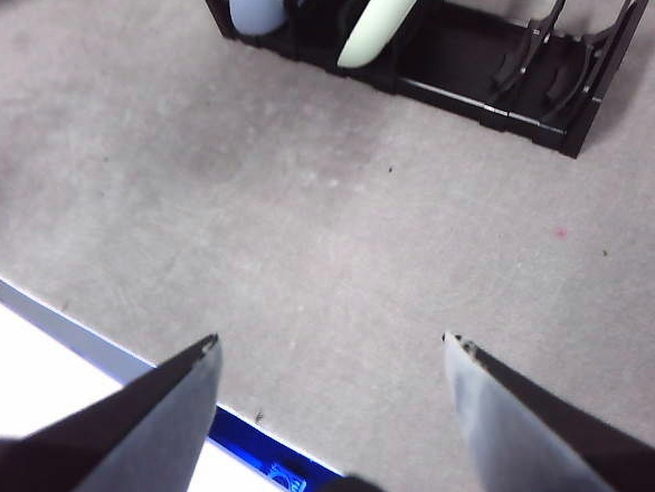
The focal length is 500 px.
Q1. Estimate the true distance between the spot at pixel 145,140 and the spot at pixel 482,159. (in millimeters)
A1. 343 millimeters

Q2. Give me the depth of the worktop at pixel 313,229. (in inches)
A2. 18.3 inches

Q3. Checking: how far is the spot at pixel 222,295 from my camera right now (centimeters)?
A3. 45.5 centimeters

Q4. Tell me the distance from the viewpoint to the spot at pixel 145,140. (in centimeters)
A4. 53.7 centimeters

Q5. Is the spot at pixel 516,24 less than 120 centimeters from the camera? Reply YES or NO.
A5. YES

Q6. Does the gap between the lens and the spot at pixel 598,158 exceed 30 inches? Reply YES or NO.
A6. NO

